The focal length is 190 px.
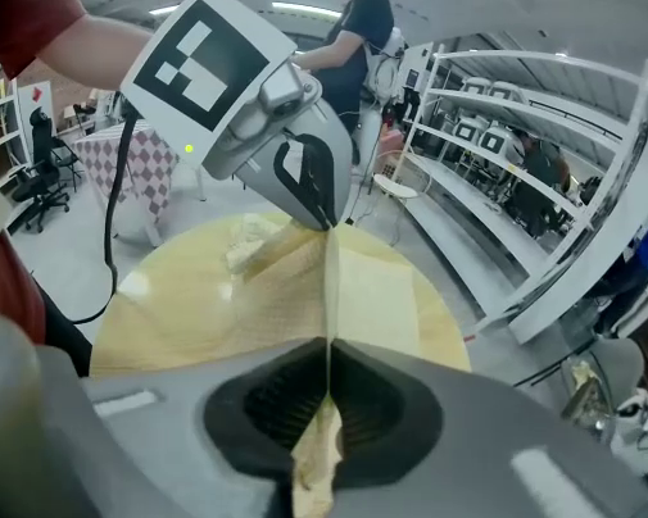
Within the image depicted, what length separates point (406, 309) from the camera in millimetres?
327

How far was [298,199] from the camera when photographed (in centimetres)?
16.5

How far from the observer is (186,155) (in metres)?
0.091

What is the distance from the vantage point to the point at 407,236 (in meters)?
1.869

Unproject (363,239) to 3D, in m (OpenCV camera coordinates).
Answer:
(0.097, -0.048, 0.462)

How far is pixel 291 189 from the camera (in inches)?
6.29

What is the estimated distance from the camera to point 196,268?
302 mm

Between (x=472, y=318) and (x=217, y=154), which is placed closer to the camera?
(x=217, y=154)

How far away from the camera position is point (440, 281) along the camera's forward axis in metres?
1.482

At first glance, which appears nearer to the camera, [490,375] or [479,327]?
[490,375]

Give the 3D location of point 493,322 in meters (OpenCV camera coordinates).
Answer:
(1.369, 0.548, 1.236)

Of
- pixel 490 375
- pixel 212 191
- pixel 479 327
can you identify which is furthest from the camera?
pixel 212 191

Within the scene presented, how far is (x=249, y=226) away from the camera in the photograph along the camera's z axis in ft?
1.328

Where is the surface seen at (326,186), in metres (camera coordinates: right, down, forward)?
(0.002, -0.068, 0.173)

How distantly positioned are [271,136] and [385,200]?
8.243 ft

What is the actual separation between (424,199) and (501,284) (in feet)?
4.580

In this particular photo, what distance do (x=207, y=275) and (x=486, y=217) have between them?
1.668m

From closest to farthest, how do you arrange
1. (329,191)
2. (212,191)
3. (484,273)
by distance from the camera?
(329,191) → (484,273) → (212,191)

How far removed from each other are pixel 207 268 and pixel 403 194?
156.1 cm

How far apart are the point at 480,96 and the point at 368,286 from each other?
189.9 centimetres

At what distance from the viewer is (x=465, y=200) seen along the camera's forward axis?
129.2 cm

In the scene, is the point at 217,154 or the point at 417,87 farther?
the point at 417,87

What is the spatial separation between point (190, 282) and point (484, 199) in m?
2.149
